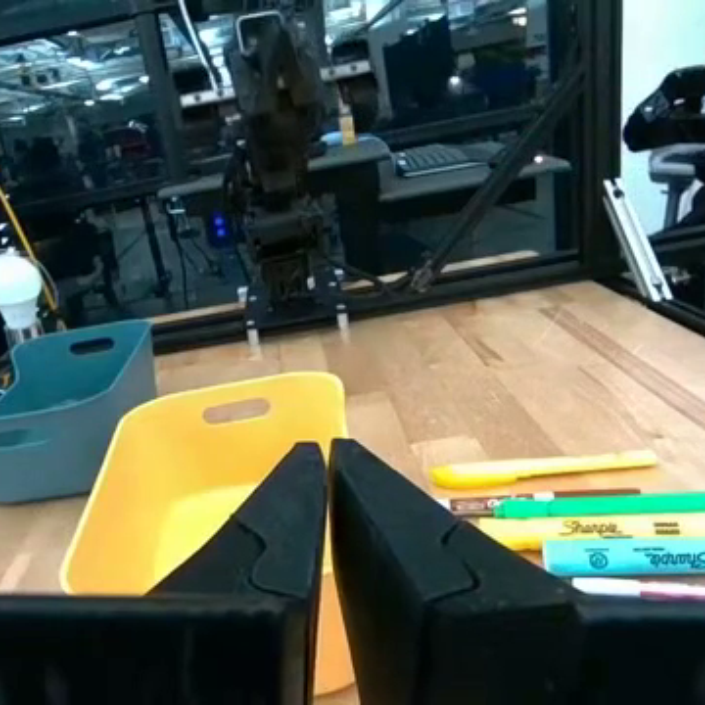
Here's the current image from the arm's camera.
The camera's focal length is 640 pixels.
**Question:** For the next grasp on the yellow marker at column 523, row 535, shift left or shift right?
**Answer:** Right.

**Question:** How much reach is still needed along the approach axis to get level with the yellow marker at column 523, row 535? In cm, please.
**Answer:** Roughly 18.8 centimetres.

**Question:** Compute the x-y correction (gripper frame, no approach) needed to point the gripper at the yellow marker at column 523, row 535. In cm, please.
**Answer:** Right 12.4 centimetres; down 14.8 centimetres.

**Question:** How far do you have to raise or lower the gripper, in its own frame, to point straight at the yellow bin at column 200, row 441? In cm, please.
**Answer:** Down 14.9 centimetres.

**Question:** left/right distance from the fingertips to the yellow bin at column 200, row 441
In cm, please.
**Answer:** Left 5.9 centimetres.

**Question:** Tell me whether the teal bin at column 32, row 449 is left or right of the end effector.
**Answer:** Left.

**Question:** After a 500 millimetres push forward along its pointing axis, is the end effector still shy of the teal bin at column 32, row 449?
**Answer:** No.

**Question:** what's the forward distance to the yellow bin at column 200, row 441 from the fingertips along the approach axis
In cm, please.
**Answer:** Roughly 29.7 centimetres.

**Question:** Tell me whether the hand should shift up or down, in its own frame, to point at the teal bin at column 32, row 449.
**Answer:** Down.

